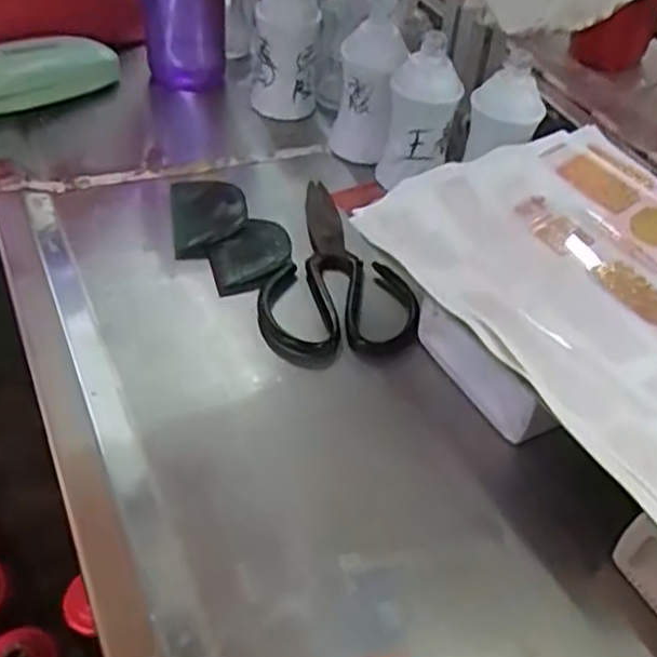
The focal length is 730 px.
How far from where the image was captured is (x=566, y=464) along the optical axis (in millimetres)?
402

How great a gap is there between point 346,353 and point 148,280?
14.7cm

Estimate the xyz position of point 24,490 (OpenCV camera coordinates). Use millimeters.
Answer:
(-463, 247, 1114)

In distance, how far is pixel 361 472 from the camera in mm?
442

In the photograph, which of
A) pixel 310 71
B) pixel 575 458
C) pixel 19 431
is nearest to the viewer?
pixel 575 458

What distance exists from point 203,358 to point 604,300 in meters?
0.247

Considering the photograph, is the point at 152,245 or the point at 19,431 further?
the point at 19,431

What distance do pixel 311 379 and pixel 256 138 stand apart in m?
0.304

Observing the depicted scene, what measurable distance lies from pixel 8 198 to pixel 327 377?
0.279 meters

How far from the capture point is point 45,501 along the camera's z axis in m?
1.115

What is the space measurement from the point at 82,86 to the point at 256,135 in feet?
0.489

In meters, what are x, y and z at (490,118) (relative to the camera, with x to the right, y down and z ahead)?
(0.120, -0.155, 0.550)

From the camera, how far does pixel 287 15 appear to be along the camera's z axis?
2.038ft

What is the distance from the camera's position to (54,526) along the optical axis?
1.106 meters

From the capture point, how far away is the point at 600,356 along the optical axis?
0.404 meters

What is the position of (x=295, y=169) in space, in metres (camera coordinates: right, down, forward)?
(-0.028, -0.134, 0.630)

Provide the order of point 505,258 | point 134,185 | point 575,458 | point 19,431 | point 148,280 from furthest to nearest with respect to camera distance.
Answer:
1. point 19,431
2. point 134,185
3. point 148,280
4. point 505,258
5. point 575,458

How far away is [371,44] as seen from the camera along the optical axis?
582mm

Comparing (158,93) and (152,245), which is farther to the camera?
(158,93)

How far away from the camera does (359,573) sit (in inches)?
13.82

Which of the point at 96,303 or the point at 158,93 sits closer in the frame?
the point at 96,303

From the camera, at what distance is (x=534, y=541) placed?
0.378 meters

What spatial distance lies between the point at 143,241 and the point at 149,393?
148 mm
